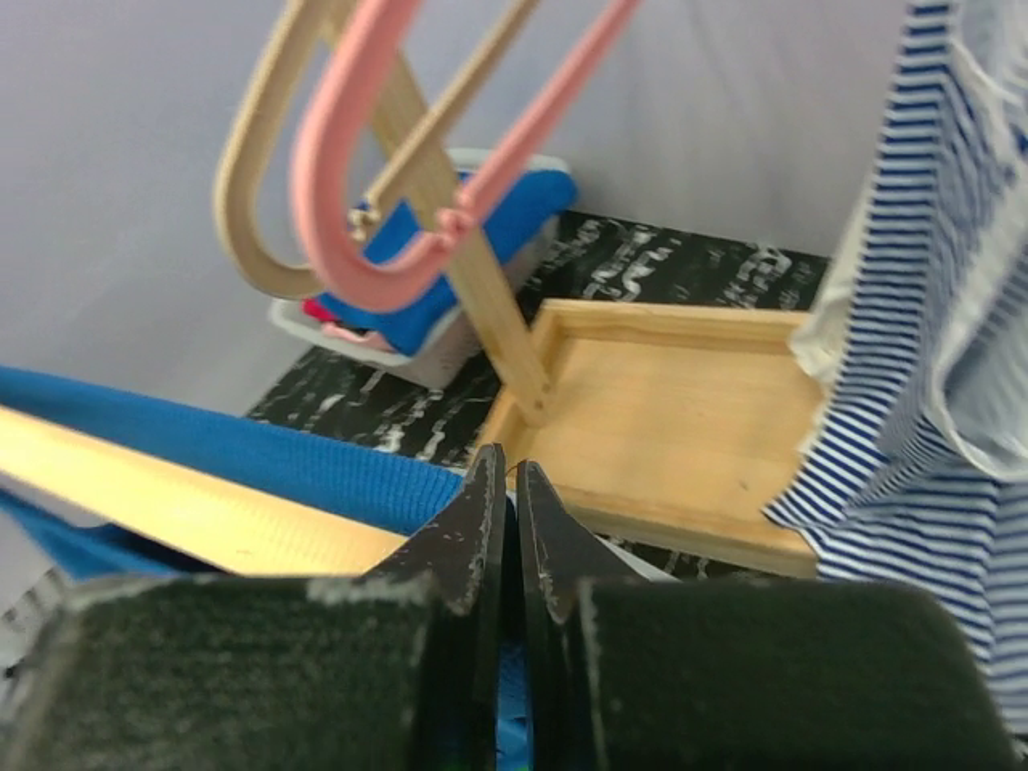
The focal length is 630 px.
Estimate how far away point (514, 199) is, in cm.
70.7
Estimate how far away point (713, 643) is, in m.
0.032
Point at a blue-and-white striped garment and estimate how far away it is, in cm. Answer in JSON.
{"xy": [908, 493], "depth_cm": 40.6}
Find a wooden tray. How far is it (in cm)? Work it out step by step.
Position in the image: (680, 410)
Edges: (484, 427), (799, 444)
Size in pixels = √((799 - 484)² + (444 - 427)²) = 315 px
Actual size ≈ 28.9 cm
Depth = focal length · actual size / size in pixels = 630 · 28.9 / 315 = 57.8 cm
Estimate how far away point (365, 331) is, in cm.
67.1
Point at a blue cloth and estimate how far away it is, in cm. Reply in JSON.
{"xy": [540, 193], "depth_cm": 71.4}
